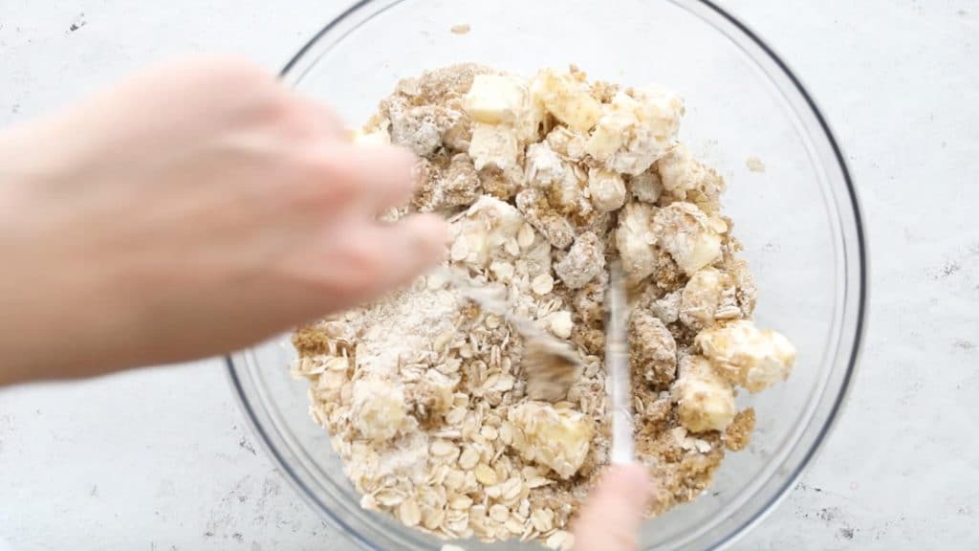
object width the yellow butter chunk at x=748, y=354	1.8 cm.
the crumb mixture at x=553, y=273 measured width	14.6 cm.
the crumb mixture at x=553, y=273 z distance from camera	39.4 cm.
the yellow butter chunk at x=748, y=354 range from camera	37.4 cm.
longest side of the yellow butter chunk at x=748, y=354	2.9 cm.
